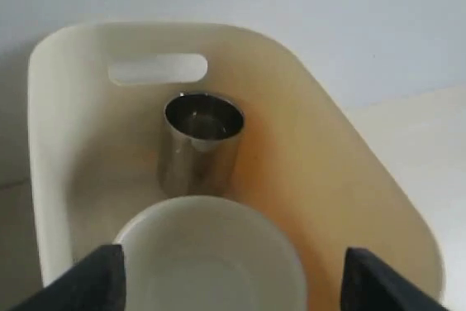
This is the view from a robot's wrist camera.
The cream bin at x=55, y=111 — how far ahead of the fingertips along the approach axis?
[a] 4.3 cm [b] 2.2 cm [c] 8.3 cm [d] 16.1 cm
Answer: d
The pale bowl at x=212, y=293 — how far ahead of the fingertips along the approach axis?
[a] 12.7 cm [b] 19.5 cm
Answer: a
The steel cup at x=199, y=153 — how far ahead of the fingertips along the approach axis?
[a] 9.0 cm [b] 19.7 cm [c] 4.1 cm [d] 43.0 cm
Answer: b
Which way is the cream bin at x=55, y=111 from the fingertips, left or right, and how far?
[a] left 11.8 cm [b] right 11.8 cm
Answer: a
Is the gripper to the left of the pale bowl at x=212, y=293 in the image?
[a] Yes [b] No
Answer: b
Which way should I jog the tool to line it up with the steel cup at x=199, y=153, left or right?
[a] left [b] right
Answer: a
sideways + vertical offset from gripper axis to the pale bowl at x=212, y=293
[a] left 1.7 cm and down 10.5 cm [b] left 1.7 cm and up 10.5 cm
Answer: a
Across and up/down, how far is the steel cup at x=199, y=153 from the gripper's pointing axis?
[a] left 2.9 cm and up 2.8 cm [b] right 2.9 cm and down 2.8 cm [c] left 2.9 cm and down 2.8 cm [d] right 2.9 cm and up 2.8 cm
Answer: c
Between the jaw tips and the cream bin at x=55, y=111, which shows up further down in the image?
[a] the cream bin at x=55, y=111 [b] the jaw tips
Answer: b
